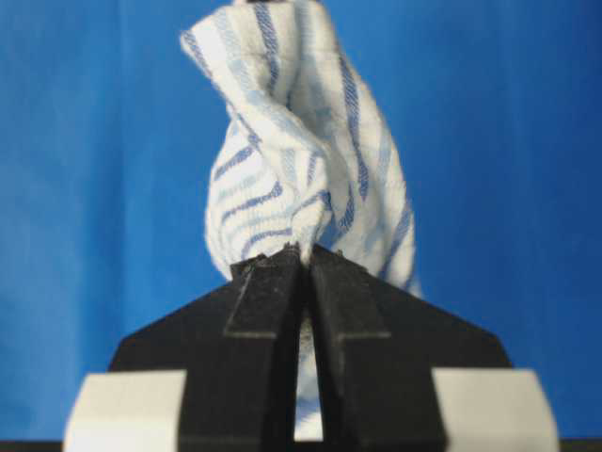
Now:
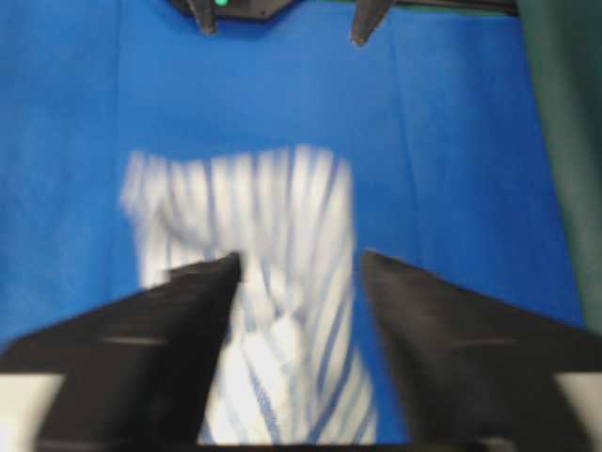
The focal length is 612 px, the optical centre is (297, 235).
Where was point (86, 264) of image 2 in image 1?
[86, 142]
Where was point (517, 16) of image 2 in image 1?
out of view
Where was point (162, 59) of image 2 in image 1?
out of view
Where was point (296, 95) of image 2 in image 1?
out of view
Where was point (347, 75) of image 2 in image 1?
out of view
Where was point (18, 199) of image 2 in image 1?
out of view
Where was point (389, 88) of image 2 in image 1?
out of view
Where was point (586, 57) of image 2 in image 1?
out of view
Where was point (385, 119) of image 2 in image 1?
out of view
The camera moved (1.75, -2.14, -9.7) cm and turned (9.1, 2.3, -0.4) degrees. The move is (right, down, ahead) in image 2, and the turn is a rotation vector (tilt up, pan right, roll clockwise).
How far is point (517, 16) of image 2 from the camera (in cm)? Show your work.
Same point in image 1: out of view, so can't triangulate
Depth ≈ 62.4 cm
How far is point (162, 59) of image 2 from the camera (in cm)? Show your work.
Same point in image 1: out of view, so can't triangulate
Depth ≈ 54.5 cm
